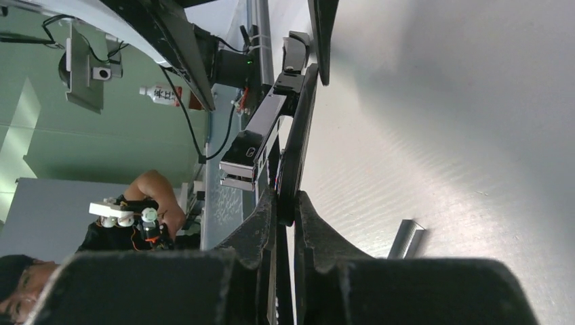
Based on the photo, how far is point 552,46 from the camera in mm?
132

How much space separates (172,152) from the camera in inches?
78.18

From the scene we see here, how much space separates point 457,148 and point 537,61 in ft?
0.180

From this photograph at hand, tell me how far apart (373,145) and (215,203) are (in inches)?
22.74

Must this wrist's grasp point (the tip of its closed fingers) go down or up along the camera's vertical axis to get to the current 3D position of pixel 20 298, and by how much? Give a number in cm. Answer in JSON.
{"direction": "down", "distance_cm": 37.8}

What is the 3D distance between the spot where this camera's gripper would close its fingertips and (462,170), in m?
0.101

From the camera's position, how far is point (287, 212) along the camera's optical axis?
109 mm

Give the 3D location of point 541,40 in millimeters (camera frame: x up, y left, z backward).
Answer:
(58, -118, -136)

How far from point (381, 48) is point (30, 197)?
90.50 inches

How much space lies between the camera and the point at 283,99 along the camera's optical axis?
0.199 meters

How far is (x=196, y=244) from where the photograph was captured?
1.149 metres

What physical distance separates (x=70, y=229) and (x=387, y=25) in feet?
6.934

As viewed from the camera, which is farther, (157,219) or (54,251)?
(54,251)

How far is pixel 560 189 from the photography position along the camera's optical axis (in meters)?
0.124

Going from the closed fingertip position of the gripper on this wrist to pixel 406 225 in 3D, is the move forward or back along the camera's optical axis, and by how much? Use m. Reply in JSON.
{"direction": "forward", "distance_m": 0.042}

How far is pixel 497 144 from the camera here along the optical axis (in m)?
0.148

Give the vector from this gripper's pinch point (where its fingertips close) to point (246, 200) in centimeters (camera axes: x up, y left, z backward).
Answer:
(-4.7, 7.3, -35.3)

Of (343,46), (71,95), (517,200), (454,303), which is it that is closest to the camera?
(454,303)

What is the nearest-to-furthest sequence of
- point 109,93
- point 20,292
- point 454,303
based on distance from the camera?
point 454,303
point 20,292
point 109,93

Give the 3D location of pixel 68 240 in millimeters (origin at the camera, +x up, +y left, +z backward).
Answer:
(-458, 1305, -1694)

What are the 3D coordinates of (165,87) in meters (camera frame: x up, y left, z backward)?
(0.271, 0.447, -1.036)

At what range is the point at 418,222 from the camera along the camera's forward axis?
18.7cm

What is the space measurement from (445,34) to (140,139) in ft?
6.556

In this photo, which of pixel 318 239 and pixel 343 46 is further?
pixel 343 46

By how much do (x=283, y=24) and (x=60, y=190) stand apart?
81.15 inches

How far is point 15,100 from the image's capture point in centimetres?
156.8

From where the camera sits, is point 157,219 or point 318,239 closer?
point 318,239
